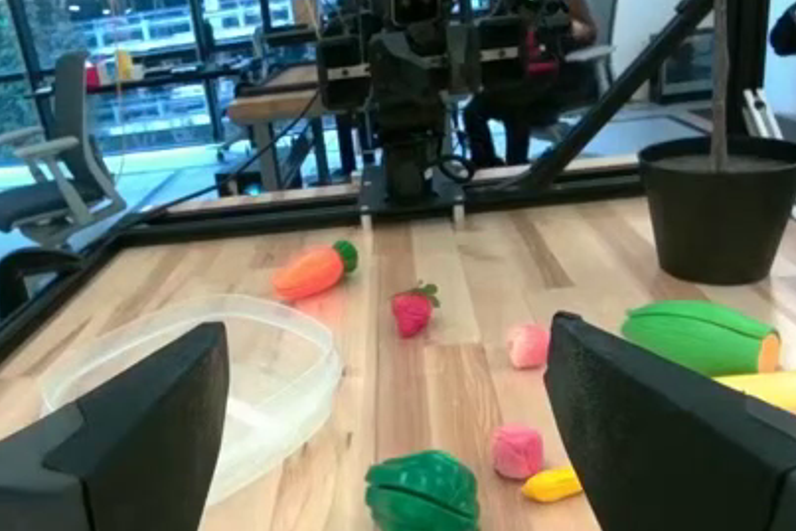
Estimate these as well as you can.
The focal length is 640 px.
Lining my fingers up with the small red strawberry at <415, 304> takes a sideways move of 6.1 cm right.
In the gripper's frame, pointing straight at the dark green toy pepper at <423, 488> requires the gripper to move down.
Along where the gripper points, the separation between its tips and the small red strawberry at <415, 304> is 35.4 cm.
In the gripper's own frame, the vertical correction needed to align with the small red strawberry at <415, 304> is 16.4 cm down.
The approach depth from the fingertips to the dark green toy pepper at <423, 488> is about 13.3 cm.
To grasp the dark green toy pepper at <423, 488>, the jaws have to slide right.
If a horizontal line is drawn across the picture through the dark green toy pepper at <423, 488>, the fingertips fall above it.
